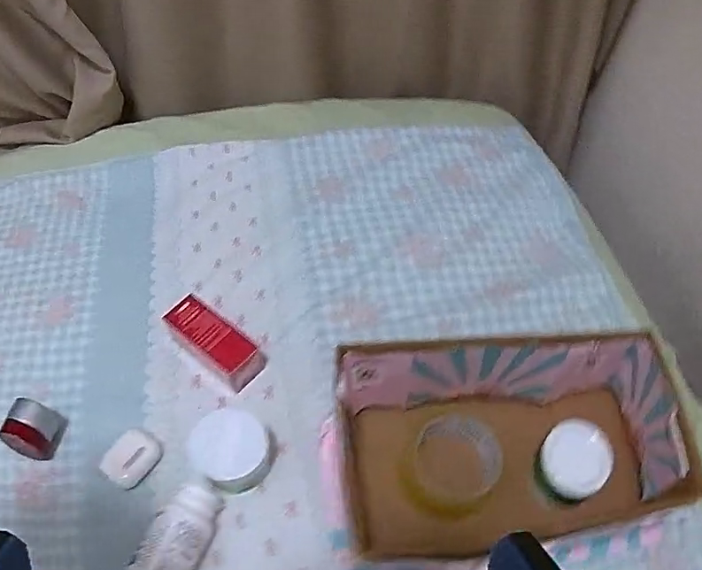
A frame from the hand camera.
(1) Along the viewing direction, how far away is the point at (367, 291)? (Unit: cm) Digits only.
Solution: 58.2
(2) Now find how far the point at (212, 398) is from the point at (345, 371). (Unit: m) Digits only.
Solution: 0.150
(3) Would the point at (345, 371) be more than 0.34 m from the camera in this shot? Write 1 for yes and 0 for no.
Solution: 1
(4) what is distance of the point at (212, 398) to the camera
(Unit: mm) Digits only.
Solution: 495
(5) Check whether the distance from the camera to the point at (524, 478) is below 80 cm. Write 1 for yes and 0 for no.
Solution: 1
